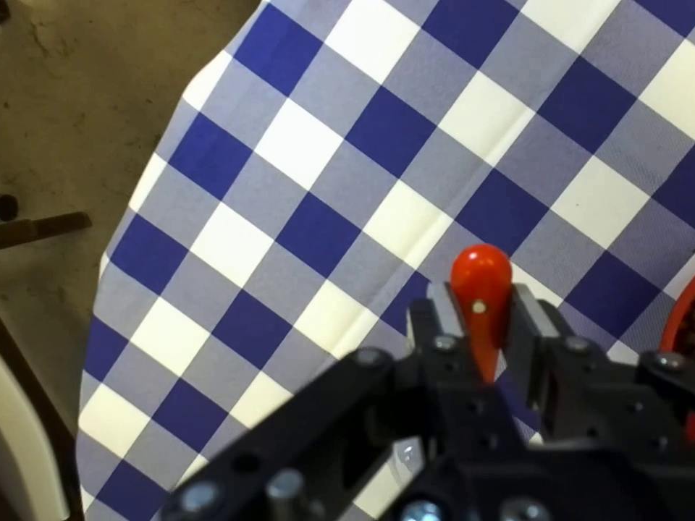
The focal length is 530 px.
Distance from point (449, 414) to point (621, 303)? Use meters. Just the number. Answer: 0.278
Can the camera see the table right now? Answer: Yes.
Find the distance between point (447, 147) and the camera. Use meters. Just the number. Answer: 0.328
